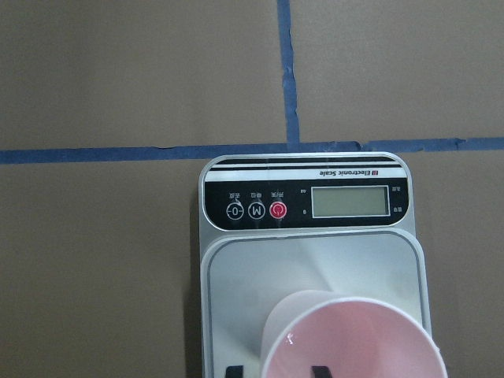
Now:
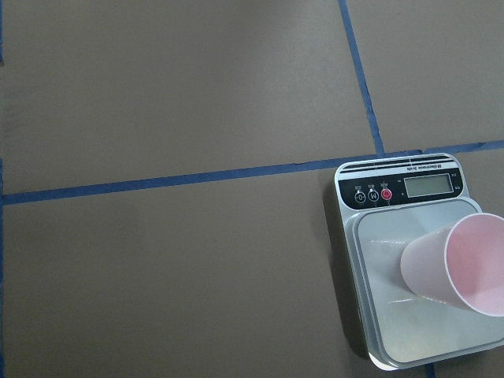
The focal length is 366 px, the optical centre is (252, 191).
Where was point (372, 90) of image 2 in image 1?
[299, 42]
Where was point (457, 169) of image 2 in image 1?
[405, 180]
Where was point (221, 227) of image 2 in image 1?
[30, 233]
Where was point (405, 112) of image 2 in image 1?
[345, 81]
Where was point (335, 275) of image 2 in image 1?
[187, 318]
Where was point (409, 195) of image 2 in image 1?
[314, 215]
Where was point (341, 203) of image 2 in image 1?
[203, 218]
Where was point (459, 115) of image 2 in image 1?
[434, 92]
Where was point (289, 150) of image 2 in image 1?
[150, 127]
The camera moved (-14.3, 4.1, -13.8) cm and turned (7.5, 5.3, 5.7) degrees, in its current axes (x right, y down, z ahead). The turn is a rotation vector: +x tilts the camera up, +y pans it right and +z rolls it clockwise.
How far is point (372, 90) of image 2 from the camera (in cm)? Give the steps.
Same point in image 1: (299, 42)
Lens distortion: small
With the camera's turn undone = (299, 42) rotated by (-7.5, -5.3, -5.7) degrees = (252, 94)
Disparity in x = 252 - 372 = -120 px
Pixels from centre = 252 - 252 = 0 px
Depth = (focal length * move right - pixels from centre * move ahead) / disparity = (366 * (-14.3) - 0 * (-13.8)) / (-120) = (-5233.8 - 0) / (-120) = -5233.8 / (-120) = 43.6 cm
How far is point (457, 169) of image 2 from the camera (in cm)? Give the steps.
Same point in image 1: (405, 180)
Lens distortion: small
With the camera's turn undone = (405, 180) rotated by (-7.5, -5.3, -5.7) degrees = (367, 214)
Disparity in x = 367 - 457 = -90 px
Pixels from centre = 367 - 252 = 115 px
Depth = (focal length * move right - pixels from centre * move ahead) / disparity = (366 * (-14.3) - 115 * (-13.8)) / (-90) = (-5233.8 - (-1587)) / (-90) = -3646.8 / (-90) = 40.5 cm
